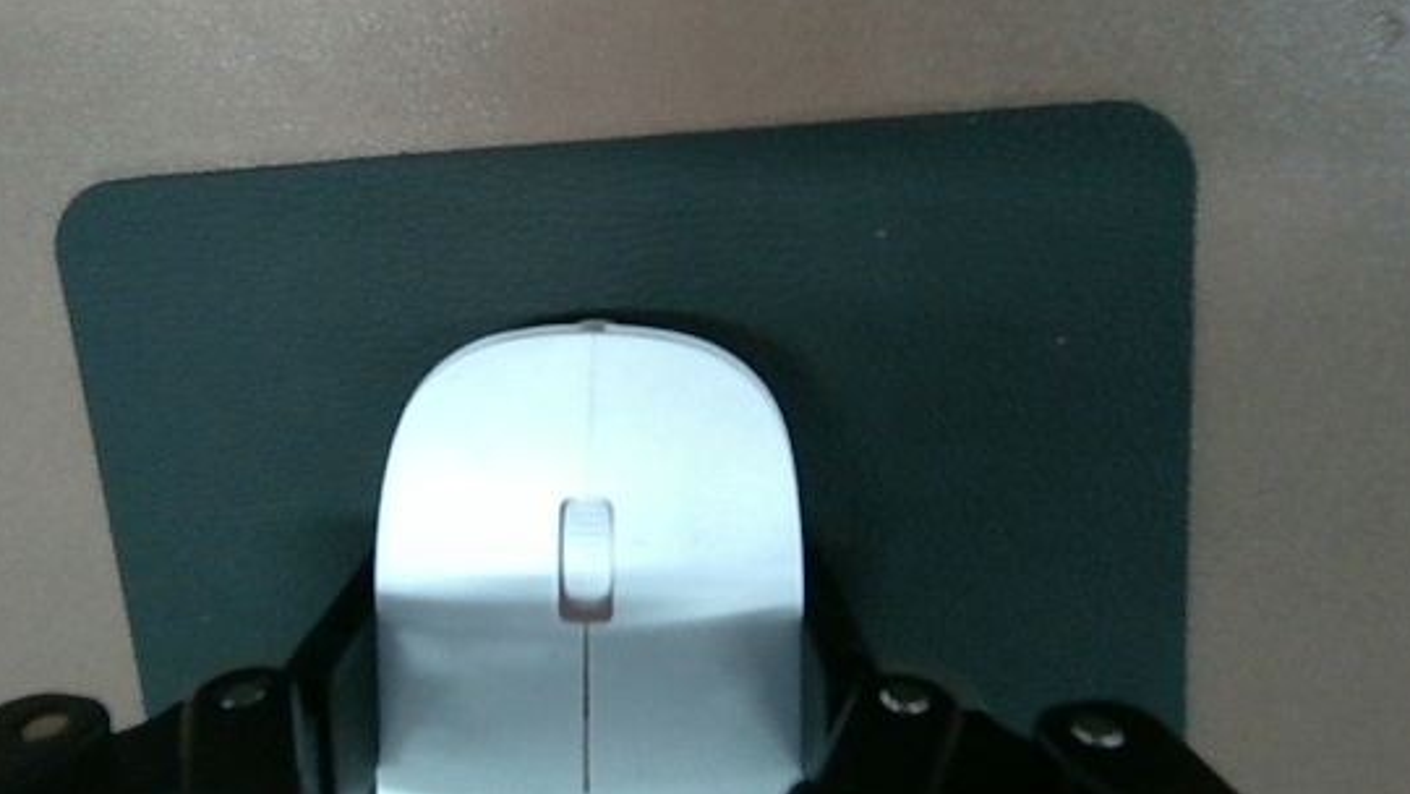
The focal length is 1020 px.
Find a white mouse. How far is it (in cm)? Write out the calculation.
Location: (588, 479)
Edges: (374, 594), (805, 594)
Size in pixels = 805 - 374 = 431 px
Real size ≈ 5.8 cm
Depth = focal length · real size / size in pixels = 1020 · 5.8 / 431 = 13.7 cm
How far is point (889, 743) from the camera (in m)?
0.106
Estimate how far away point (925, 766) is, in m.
0.101
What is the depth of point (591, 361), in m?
0.136
